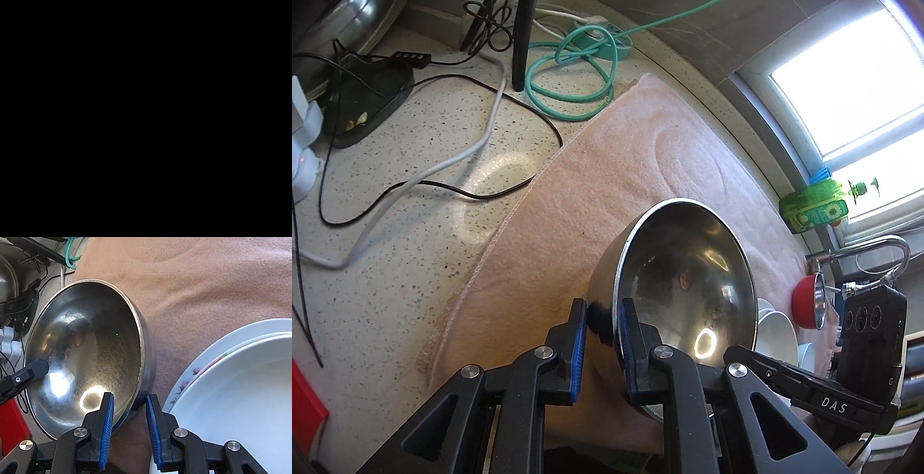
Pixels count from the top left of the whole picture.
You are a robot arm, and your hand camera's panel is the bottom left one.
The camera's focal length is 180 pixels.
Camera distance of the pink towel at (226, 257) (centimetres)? 14.6 centimetres or so.
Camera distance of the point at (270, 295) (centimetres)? 12.6 centimetres or so.
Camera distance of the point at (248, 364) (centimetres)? 10.3 centimetres or so.
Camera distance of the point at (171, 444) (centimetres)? 7.6 centimetres or so.
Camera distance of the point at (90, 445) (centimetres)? 7.2 centimetres or so.
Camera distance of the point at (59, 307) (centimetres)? 16.6 centimetres or so.
